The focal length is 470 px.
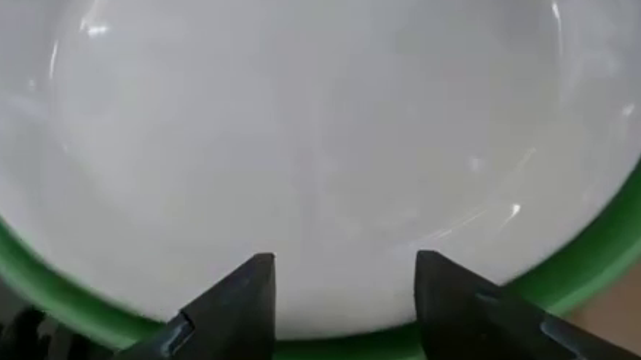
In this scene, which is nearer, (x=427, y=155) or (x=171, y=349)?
(x=171, y=349)

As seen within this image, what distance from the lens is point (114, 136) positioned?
151 mm

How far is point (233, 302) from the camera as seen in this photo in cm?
7.6

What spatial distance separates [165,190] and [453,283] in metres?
0.094

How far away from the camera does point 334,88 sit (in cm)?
15.9

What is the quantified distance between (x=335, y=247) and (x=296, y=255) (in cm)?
1.2

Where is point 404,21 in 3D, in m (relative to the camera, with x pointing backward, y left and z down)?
(-0.172, -0.030, -0.056)

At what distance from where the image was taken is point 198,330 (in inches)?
2.62

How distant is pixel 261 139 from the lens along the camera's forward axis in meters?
0.151

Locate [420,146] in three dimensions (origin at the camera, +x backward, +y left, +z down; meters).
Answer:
(-0.152, -0.032, -0.011)

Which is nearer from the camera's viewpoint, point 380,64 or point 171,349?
point 171,349

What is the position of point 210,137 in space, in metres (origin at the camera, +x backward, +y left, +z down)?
(-0.151, 0.036, -0.014)

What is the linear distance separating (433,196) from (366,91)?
4.2cm

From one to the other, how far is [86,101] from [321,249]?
0.306ft

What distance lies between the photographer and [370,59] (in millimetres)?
164

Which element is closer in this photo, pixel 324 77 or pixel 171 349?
pixel 171 349

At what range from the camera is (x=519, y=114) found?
0.513 ft

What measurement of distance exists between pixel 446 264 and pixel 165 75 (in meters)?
0.114

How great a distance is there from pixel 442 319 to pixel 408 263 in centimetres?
4.6

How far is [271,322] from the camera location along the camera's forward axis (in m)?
0.093

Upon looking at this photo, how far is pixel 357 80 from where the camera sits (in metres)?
0.161
